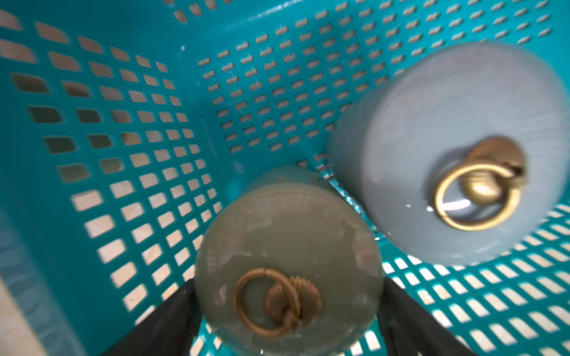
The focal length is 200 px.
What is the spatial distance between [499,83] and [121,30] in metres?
0.173

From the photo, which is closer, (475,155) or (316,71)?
(475,155)

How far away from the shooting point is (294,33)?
14.6 centimetres

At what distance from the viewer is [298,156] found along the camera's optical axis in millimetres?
159

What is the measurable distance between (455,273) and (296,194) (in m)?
0.140

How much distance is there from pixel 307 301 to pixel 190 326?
56 millimetres

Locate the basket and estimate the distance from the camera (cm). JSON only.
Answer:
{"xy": [130, 101], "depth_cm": 10.5}

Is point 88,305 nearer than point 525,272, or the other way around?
point 88,305

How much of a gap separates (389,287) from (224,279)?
0.225ft

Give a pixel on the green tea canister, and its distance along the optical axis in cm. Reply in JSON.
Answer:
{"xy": [287, 246], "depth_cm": 7.4}

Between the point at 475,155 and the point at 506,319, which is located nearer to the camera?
the point at 475,155

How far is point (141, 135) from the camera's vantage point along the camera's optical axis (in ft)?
0.348

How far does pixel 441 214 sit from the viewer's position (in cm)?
6.9

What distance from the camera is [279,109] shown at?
0.506 feet

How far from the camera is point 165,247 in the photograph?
4.01 inches

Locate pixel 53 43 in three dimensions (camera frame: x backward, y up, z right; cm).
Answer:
(-8.0, 5.0, -9.4)

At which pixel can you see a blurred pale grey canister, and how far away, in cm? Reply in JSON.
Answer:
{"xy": [447, 123], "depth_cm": 6.8}

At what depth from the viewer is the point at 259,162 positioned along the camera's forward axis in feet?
0.525

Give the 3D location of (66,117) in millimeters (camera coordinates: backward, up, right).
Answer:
(-77, 21, -86)

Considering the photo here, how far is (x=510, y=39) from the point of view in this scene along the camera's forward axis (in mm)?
146
